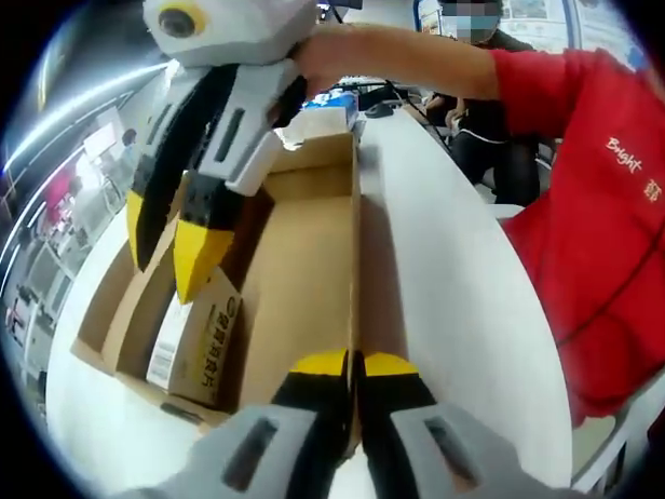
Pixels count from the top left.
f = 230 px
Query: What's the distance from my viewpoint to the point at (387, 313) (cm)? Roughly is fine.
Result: 18
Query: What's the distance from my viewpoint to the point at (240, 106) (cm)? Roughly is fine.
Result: 8
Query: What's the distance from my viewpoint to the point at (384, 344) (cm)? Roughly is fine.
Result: 17
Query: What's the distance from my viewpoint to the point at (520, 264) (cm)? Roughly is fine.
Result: 18
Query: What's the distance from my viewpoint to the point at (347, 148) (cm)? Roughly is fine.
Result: 27
